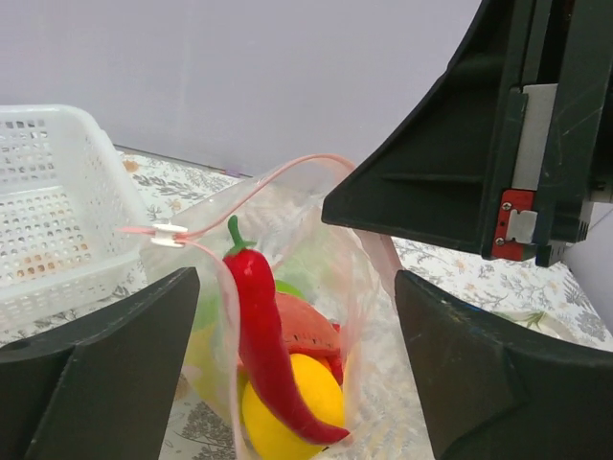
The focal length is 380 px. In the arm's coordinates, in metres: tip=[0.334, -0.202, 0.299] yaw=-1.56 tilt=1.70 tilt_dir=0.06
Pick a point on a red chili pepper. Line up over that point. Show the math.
Red chili pepper: pixel (262, 350)
Spot straight below the gripper: (266, 336)
Error right in the image ≈ 0.001 m
Error up in the image ≈ -0.003 m
Image right, in the arm's axes = (cos(yaw), sin(yaw)) = (cos(-1.56), sin(-1.56)) = (0.011, -1.000)
Image up, in the arm's axes = (-sin(yaw), cos(yaw)) = (1.000, 0.011)
Move = error right × image right + error up × image up = 0.001 × (0.011, -1.000) + (-0.003) × (1.000, 0.011) = (-0.003, -0.001) m
Goal = tip + move = (0.334, -0.202) + (-0.003, -0.001) = (0.331, -0.203) m
Length of the move = √((-0.003)² + (-0.001)²) = 0.003 m
Lined up before the move (within 0.02 m)? 0.003 < 0.02, so yes
